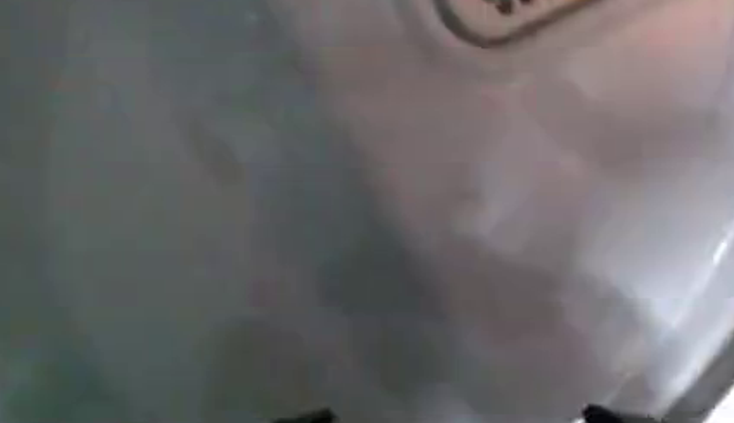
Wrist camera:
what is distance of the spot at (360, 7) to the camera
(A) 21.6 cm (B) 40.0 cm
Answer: A
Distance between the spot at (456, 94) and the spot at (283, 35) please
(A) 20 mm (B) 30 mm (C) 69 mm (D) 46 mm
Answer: C
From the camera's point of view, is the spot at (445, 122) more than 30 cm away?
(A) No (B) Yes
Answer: A
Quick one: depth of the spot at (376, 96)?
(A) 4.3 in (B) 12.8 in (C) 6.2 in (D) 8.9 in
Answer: D
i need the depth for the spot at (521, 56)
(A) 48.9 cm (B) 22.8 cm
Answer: B
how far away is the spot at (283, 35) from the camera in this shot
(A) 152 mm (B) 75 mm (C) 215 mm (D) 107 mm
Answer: C
